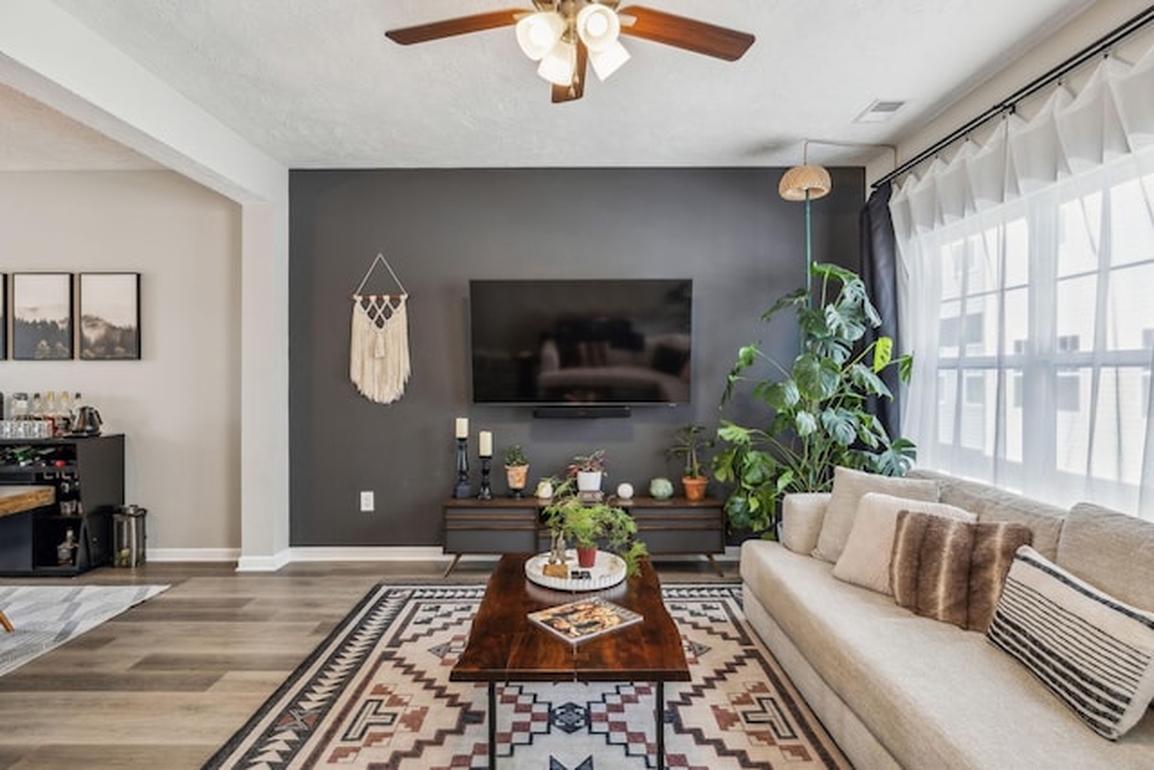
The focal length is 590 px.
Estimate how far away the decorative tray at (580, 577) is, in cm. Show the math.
Edges: (525, 574), (628, 570)
Real size ≈ 40.6 cm
Apparent size = sqrt((628 - 525)^2 + (574 - 570)^2) = 103 px
Depth = focal length * real size / apparent size = 590 * 40.6 / 103 = 232.6 cm
